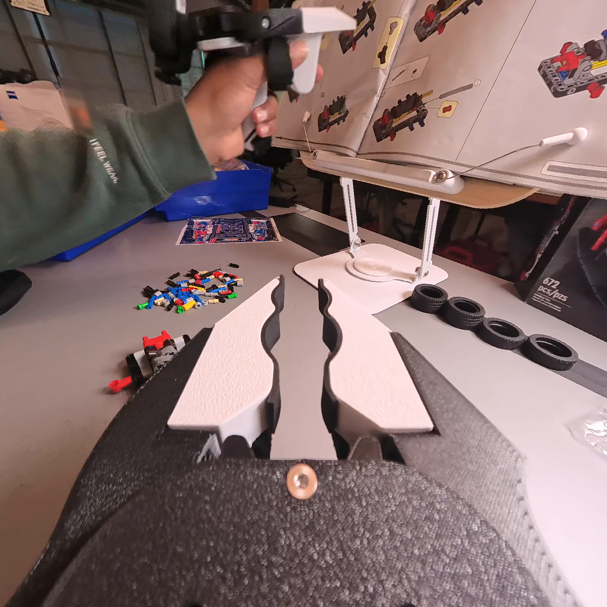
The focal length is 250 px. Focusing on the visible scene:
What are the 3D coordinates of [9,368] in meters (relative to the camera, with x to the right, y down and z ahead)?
(-0.267, 0.059, 0.231)

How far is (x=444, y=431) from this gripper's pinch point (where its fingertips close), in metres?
0.11

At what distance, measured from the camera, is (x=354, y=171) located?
1.056ft

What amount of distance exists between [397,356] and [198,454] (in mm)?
63

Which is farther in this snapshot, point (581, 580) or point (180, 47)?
point (180, 47)

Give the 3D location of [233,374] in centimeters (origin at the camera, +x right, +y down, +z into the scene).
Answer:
(-2.1, 2.1, 7.7)

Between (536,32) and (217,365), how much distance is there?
0.33m

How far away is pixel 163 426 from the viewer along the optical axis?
6.3 cm

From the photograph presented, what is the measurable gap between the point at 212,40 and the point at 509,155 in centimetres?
27.1

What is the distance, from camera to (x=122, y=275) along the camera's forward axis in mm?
380

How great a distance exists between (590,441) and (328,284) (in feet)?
0.84

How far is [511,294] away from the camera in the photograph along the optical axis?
0.39 m

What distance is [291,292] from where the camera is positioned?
364 millimetres

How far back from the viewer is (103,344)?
0.861 feet

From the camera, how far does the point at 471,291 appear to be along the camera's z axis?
389 mm

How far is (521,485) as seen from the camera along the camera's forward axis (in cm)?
17.1

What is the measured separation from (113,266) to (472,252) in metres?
1.91

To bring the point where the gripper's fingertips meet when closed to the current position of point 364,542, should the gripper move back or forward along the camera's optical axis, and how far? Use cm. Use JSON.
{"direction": "back", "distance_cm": 11.0}

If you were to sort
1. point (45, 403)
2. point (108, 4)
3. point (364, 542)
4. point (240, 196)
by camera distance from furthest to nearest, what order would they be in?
point (108, 4) > point (240, 196) > point (45, 403) > point (364, 542)

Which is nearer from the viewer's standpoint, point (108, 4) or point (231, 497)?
point (231, 497)

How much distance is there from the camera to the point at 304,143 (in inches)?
15.52

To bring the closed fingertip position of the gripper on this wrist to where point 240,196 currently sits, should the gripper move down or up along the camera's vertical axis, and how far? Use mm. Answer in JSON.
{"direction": "up", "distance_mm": 258}

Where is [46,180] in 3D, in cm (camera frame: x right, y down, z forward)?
(-23.6, -11.2, 23.4)

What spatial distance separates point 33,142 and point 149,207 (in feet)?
0.32

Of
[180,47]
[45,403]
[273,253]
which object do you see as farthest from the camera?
[273,253]

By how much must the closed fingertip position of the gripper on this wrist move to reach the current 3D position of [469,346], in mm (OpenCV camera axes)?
(187, 63, 133)

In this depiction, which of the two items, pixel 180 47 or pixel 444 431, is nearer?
pixel 444 431
